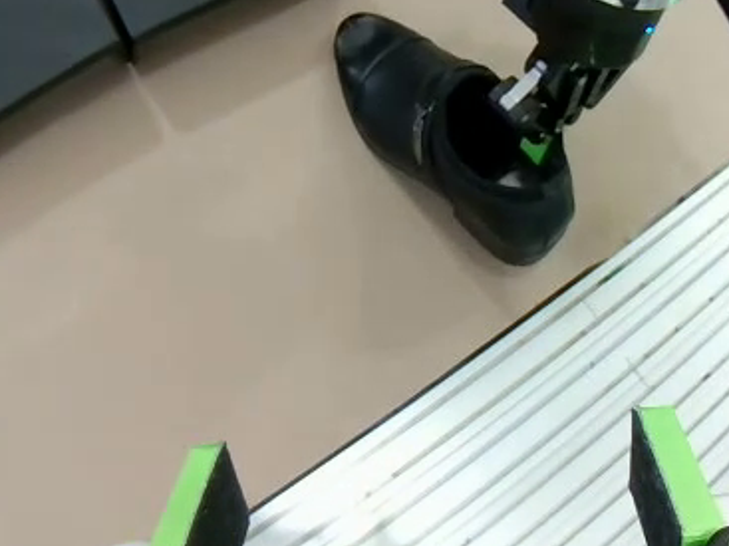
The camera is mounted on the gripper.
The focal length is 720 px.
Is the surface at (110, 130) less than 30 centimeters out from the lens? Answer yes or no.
No.
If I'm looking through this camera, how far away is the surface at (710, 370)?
~71.0 centimeters.
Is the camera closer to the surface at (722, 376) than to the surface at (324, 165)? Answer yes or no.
No.
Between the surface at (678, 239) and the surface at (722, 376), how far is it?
~16.0 centimeters.
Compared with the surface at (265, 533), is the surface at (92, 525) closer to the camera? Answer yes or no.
Yes.
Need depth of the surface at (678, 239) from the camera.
~74.8 centimeters.
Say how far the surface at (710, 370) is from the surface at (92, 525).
~61.8 centimeters.
